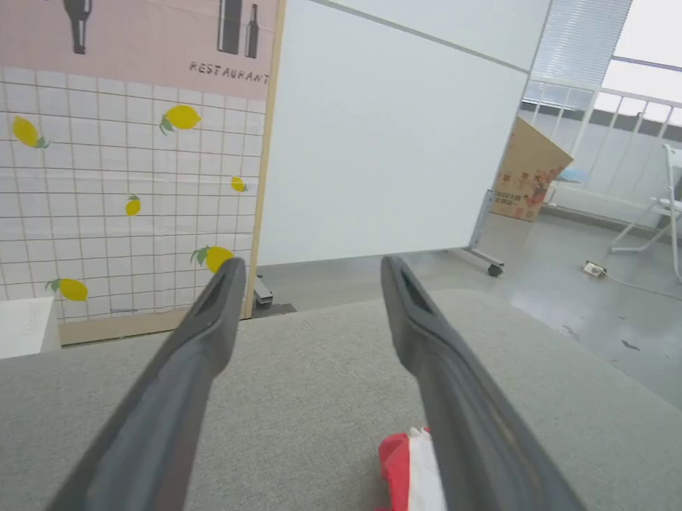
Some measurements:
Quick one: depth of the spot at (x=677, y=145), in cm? 306.1 cm
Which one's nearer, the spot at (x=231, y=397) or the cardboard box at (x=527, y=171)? the spot at (x=231, y=397)
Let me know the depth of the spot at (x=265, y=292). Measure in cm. 100.8 cm
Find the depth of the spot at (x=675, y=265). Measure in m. 2.267 m
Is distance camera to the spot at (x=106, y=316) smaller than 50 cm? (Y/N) N
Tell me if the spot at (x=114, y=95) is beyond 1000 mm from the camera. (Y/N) N
